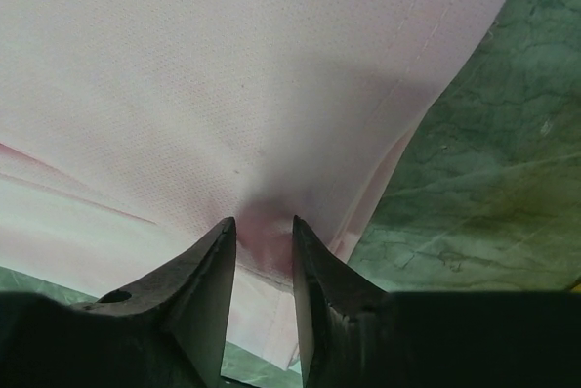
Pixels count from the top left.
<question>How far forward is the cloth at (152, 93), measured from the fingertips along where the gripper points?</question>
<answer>about 2.5 centimeters</answer>
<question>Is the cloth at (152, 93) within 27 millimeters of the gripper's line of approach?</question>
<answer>no</answer>
